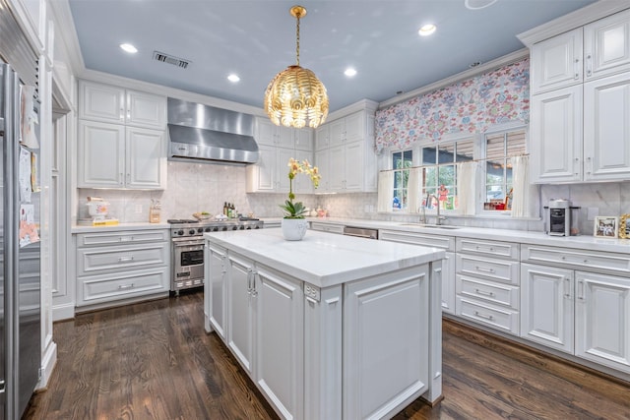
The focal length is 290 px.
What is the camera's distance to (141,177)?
3639 millimetres

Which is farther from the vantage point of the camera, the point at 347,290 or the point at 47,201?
the point at 47,201

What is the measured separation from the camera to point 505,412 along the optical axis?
1.65m

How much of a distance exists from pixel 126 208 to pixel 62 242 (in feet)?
3.25

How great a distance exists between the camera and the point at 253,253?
1.66 m

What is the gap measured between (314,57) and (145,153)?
237 centimetres

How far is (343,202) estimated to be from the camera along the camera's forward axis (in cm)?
511

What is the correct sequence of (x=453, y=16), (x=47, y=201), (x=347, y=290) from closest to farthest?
(x=347, y=290) < (x=47, y=201) < (x=453, y=16)

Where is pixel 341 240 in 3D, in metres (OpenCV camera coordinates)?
(0.20, 0.23, 2.21)

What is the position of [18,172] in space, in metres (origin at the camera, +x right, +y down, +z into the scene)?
(-1.33, -0.17, 1.32)

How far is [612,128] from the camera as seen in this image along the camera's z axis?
216 cm

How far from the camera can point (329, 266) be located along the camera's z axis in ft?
4.37

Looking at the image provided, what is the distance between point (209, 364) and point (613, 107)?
348cm

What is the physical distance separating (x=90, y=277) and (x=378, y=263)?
3.21 metres

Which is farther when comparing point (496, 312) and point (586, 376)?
point (496, 312)

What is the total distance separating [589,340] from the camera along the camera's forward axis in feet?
6.75

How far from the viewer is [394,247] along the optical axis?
6.14ft

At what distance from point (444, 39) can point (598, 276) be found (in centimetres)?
220

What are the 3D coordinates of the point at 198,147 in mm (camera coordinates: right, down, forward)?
(-1527, -825, 3859)

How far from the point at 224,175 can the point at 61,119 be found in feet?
6.78

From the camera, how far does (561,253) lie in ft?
7.14

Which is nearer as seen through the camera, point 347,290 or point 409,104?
point 347,290

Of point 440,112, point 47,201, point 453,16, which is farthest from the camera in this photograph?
point 440,112
